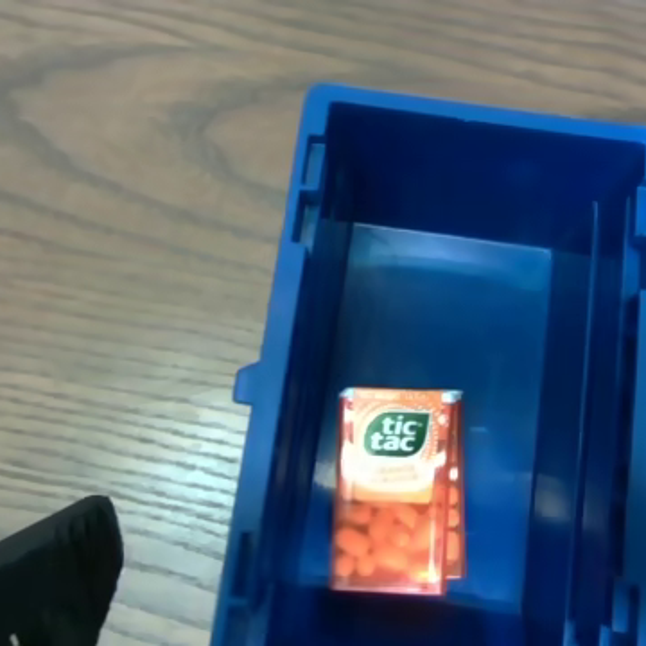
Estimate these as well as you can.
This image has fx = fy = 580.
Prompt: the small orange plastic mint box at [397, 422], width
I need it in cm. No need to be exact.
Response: 3

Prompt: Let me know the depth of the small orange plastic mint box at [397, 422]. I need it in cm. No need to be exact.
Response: 18

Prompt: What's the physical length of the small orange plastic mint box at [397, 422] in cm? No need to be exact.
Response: 6

